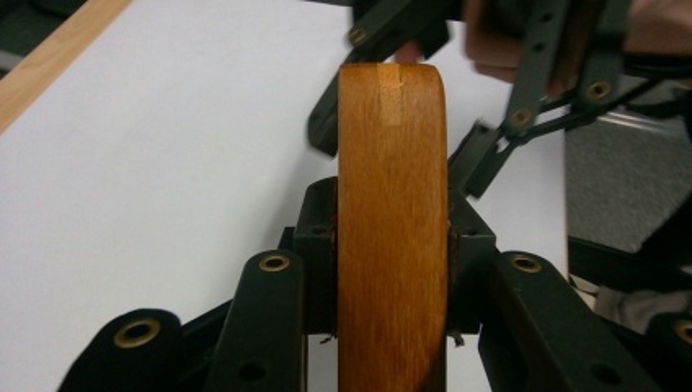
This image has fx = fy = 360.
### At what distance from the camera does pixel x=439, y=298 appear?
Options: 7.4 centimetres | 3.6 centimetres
7.4 centimetres

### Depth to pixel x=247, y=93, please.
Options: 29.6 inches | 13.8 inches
13.8 inches

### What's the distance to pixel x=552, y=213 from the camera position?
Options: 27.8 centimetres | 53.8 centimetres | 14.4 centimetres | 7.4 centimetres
27.8 centimetres

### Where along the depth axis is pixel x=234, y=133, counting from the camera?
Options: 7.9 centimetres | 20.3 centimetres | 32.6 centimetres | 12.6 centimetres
32.6 centimetres

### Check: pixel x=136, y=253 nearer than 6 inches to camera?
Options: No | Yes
No

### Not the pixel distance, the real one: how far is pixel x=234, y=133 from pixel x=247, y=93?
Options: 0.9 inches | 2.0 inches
2.0 inches

